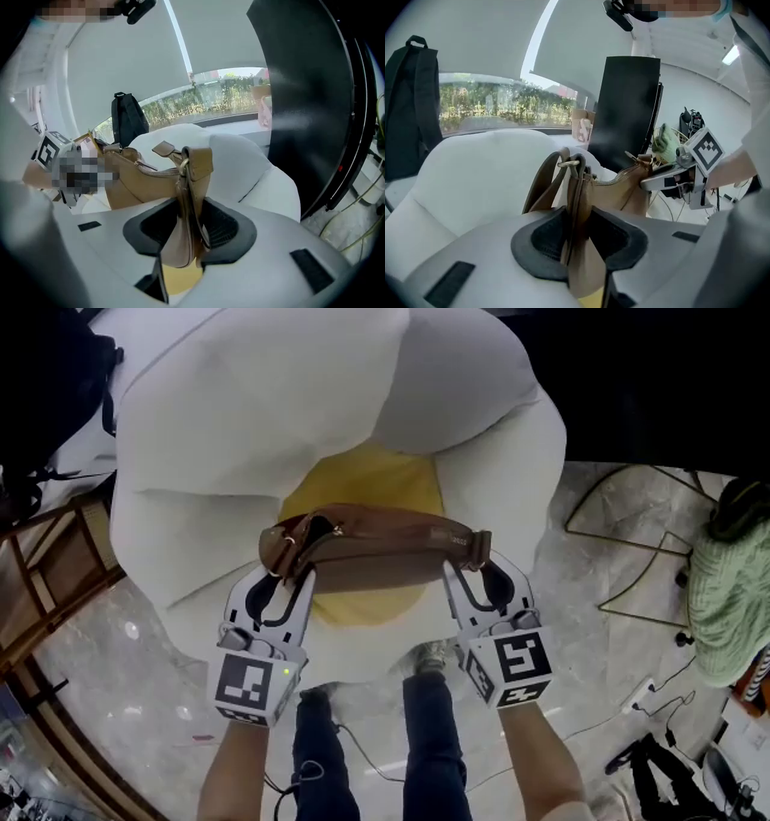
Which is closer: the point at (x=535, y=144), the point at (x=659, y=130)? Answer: point at (x=535, y=144)
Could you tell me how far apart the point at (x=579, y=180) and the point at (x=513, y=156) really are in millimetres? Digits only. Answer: 241
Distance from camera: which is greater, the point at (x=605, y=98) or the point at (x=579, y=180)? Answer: point at (x=605, y=98)
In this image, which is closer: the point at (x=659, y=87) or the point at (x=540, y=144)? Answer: point at (x=540, y=144)
